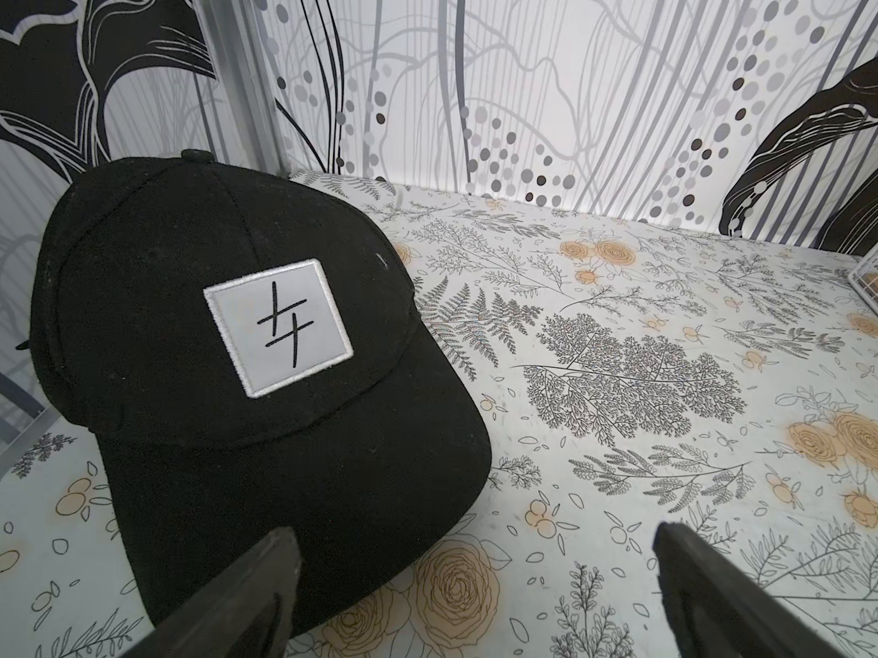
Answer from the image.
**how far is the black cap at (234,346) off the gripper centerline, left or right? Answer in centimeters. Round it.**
Estimate: 10 cm left.

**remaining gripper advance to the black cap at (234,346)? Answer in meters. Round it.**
0.08 m along the approach axis.

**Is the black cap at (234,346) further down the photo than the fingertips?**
No.

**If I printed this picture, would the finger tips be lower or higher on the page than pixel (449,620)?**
In the picture, the finger tips appear higher than pixel (449,620).

